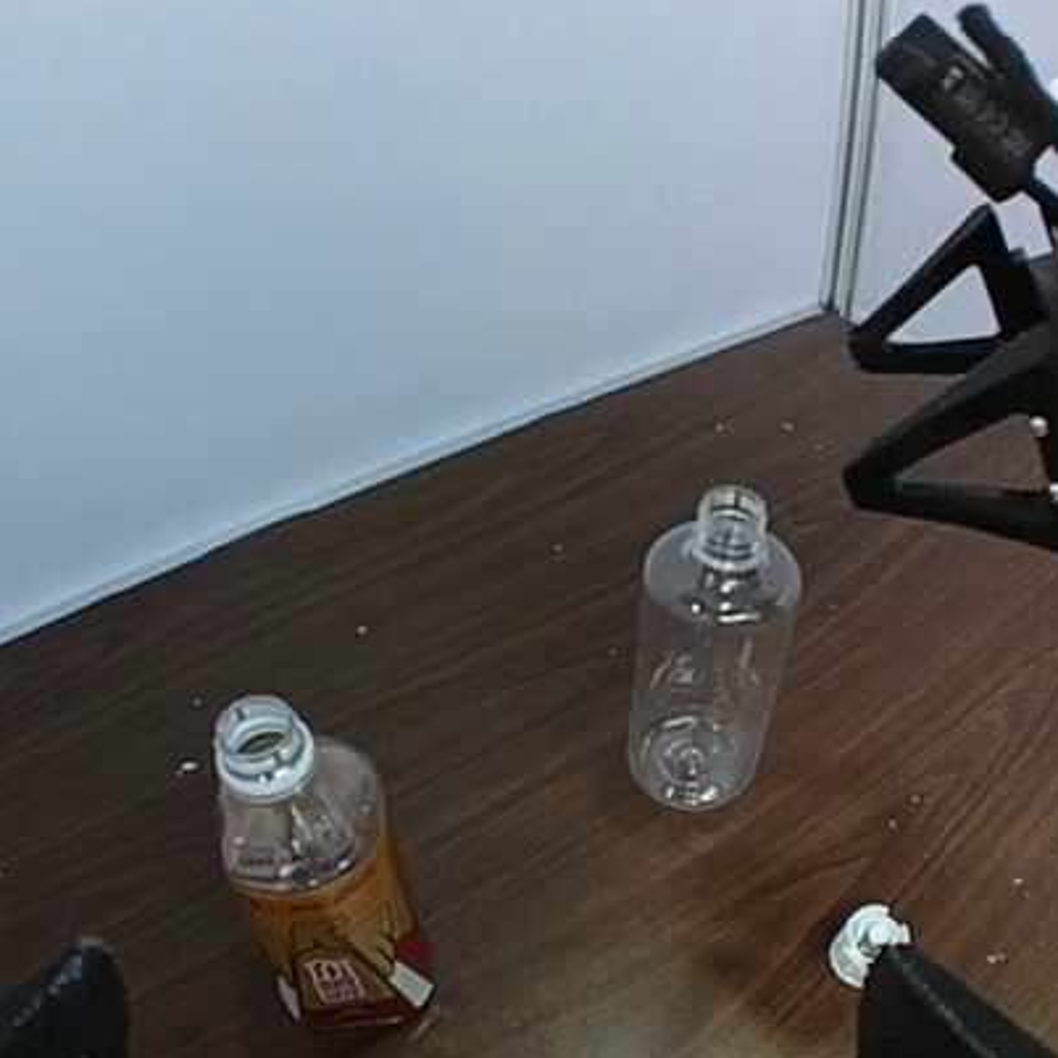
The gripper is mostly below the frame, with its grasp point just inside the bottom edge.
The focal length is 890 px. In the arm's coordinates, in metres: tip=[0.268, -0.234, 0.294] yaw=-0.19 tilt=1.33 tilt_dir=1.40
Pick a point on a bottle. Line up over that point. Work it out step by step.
Bottle: pixel (311, 861)
Where the gripper would land: below the image
Offset right in the image ≈ -0.066 m
Offset up in the image ≈ 0.105 m
Image right, in the arm's axes = (cos(yaw), sin(yaw)) = (cos(-0.19), sin(-0.19)) = (0.982, -0.189)
Image up, in the arm's axes = (-sin(yaw), cos(yaw)) = (0.189, 0.982)
Move = offset right × image right + offset up × image up = -0.066 × (0.982, -0.189) + 0.105 × (0.189, 0.982) = (-0.045, 0.116) m
Target = tip + move = (0.268, -0.234) + (-0.045, 0.116) = (0.223, -0.118) m
Length of the move = √((-0.045)² + 0.116²) = 0.124 m
Lined up to begin with (within 0.02 m)? 0.124 ≥ 0.02, so no
